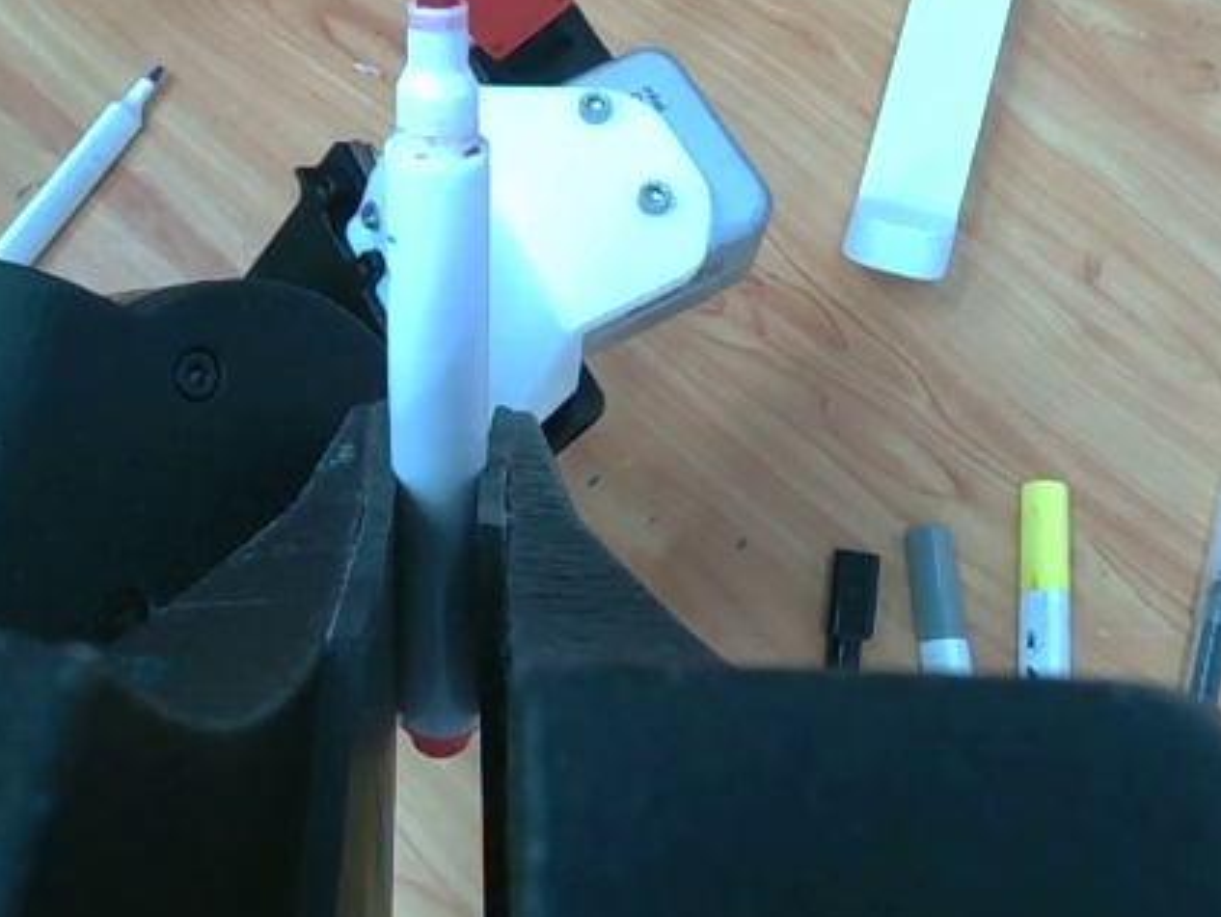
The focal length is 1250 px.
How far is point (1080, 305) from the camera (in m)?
0.36
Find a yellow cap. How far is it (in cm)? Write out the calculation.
Position in the image: (1048, 496)
Opposite edges: (1045, 481), (1045, 588)
Apparent span = 588 − 481 = 107 px
Physical span ≈ 2.9 cm
Depth = focal length × physical span ÷ apparent span = 1250 × 2.9 ÷ 107 = 33.9 cm
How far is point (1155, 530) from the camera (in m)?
0.34
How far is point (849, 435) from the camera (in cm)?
36.1
